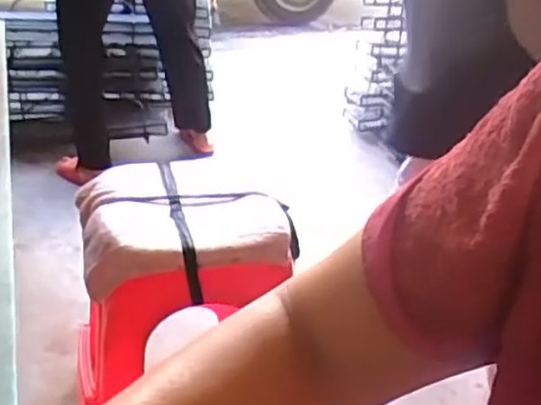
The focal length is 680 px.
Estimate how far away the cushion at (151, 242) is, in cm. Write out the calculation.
Edge pixels: (82, 248), (285, 210)
Actual span: about 33.3 cm
Apparent span = sqrt((285 - 82)^2 + (248 - 210)^2) = 207 px
Depth = focal length * actual span / apparent span = 680 * 33.3 / 207 = 109.4 cm
